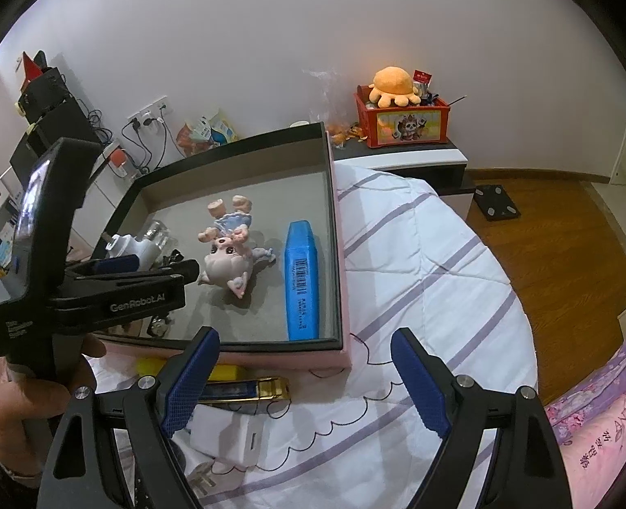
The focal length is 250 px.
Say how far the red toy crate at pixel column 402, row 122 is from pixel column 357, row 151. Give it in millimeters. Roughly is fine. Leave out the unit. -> 206
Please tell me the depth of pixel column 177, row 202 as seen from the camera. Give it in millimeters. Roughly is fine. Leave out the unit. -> 315
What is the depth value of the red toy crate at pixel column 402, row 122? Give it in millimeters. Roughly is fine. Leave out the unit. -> 769
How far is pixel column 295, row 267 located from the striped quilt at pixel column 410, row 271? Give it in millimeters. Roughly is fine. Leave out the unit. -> 91
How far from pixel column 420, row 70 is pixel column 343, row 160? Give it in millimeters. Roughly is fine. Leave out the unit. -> 558
